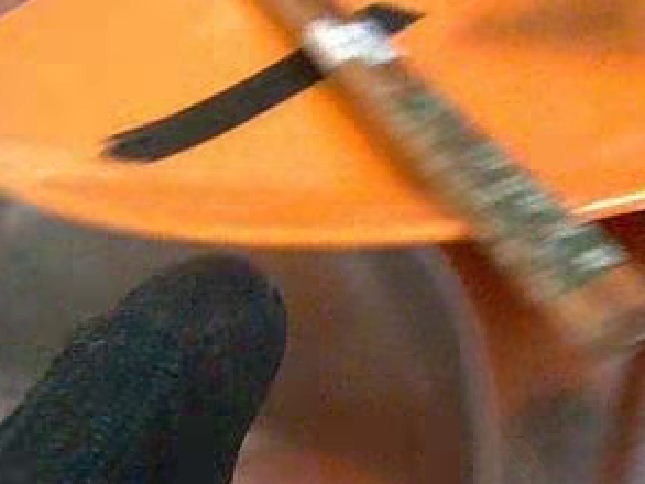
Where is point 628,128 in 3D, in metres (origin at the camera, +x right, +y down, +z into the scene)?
(0.056, -0.021, 0.157)

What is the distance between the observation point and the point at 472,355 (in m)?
0.149

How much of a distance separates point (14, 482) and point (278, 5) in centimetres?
17.7

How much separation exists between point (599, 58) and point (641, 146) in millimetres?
38

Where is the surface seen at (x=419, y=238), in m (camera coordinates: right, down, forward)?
(0.016, -0.001, 0.141)

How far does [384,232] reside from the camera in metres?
0.144

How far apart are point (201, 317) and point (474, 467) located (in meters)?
0.067

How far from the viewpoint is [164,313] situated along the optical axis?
8.4 centimetres

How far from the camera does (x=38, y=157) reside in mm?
190

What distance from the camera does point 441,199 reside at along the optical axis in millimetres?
144

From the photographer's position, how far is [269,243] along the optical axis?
5.93 inches

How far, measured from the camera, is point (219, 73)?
221mm

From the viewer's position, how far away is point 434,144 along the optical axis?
0.146 metres

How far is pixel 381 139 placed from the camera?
0.559 ft

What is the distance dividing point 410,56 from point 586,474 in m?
0.112

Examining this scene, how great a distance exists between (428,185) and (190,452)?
80mm

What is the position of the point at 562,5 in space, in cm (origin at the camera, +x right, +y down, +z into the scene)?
(5.6, -5.6, 20.4)
